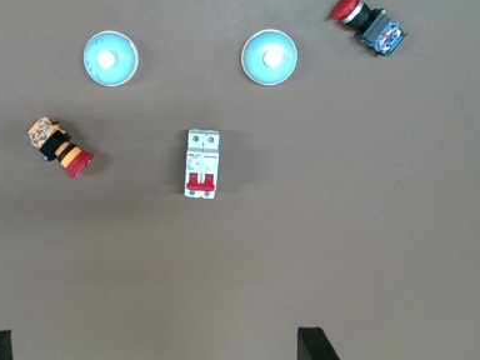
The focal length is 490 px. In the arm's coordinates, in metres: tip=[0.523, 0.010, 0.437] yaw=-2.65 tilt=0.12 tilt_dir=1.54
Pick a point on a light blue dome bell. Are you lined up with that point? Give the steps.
Light blue dome bell: pixel (110, 53)
Spot straight below the gripper: (193, 138)
Error right in the image ≈ -0.091 m
Error up in the image ≈ 0.097 m
Image right, in the arm's axes = (cos(yaw), sin(yaw)) = (cos(-2.65), sin(-2.65)) = (-0.882, -0.472)
Image up, in the arm's axes = (-sin(yaw), cos(yaw)) = (0.472, -0.882)
Move = error right × image right + error up × image up = -0.091 × (-0.882, -0.472) + 0.097 × (0.472, -0.882) = (0.126, -0.043) m
New position = tip + move = (0.523, 0.010) + (0.126, -0.043) = (0.649, -0.033) m
Distance to move = √(0.126² + (-0.043)²) = 0.133 m
Lined up (within 0.02 m)? 0.133 ≥ 0.02, so no
